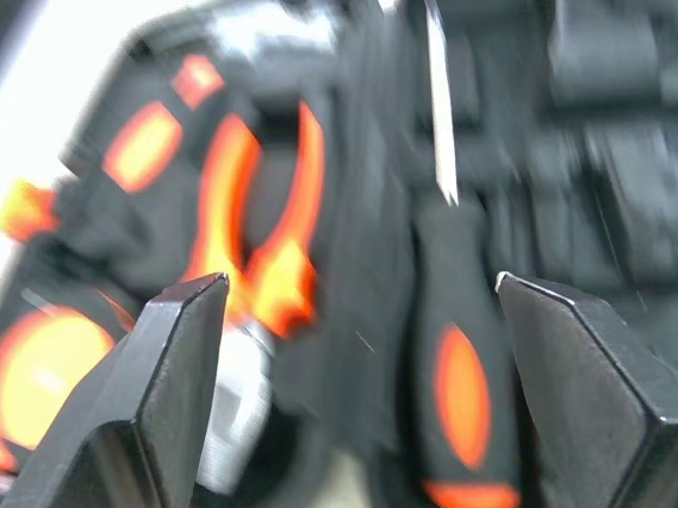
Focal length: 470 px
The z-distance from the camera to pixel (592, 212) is 146 mm.
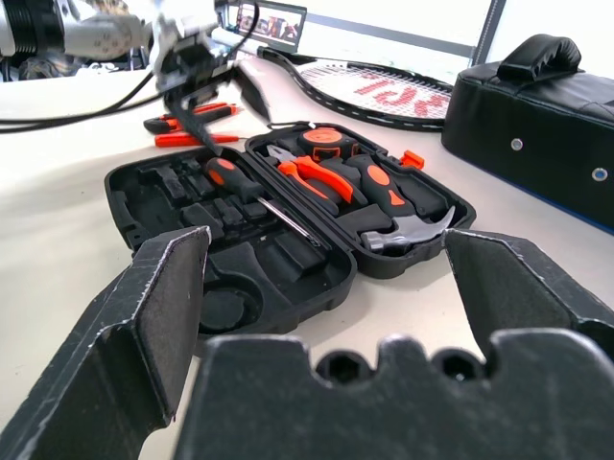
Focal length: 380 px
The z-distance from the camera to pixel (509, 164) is 454 mm.
